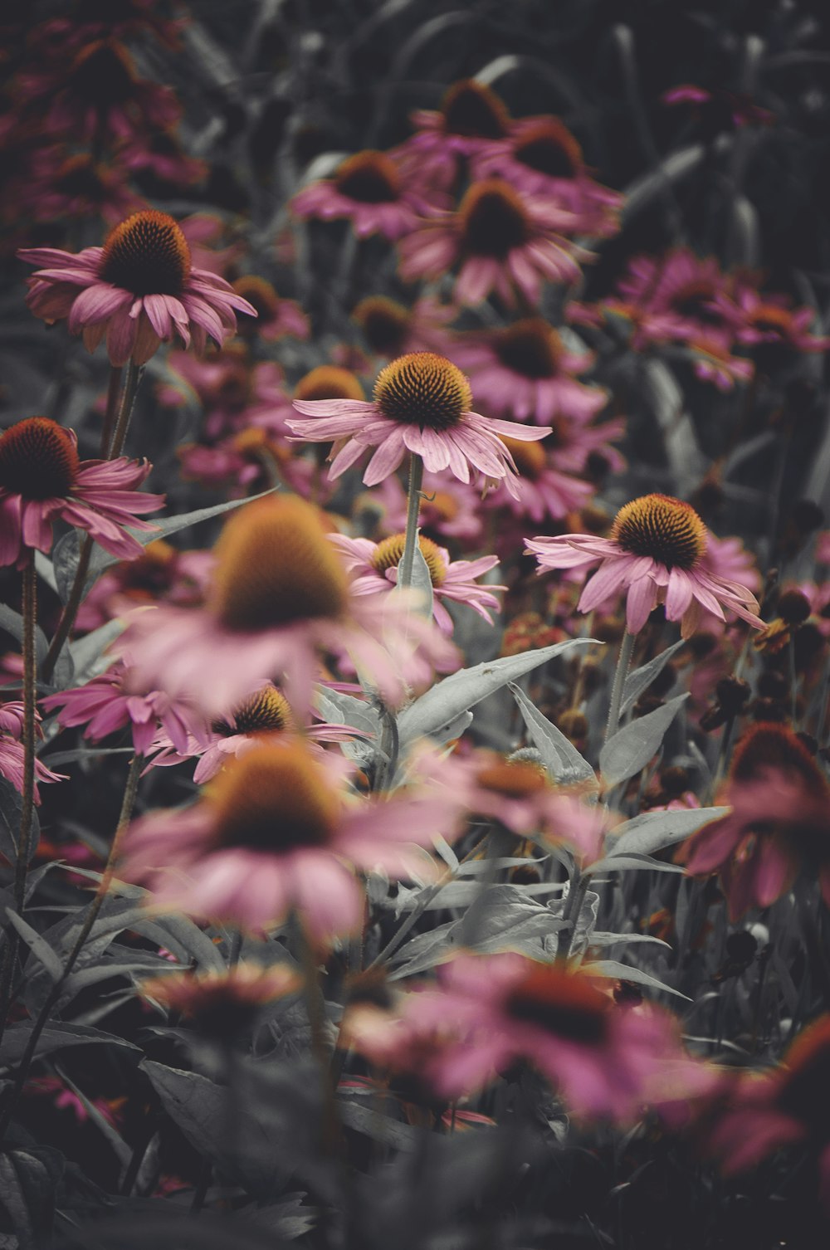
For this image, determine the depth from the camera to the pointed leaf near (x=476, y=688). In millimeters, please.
The camera sees the pointed leaf near (x=476, y=688) at a depth of 542 millimeters.
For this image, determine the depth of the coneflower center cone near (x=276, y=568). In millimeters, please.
The camera sees the coneflower center cone near (x=276, y=568) at a depth of 433 millimeters.
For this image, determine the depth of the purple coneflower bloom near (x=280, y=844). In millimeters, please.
The camera sees the purple coneflower bloom near (x=280, y=844) at a depth of 408 millimeters.
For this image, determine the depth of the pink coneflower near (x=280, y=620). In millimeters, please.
The camera sees the pink coneflower near (x=280, y=620) at a depth of 435 millimeters.
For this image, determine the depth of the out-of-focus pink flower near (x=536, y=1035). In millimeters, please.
The camera sees the out-of-focus pink flower near (x=536, y=1035) at a depth of 385 millimeters.
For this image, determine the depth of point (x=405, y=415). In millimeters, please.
The camera sees point (x=405, y=415) at a depth of 606 millimeters.
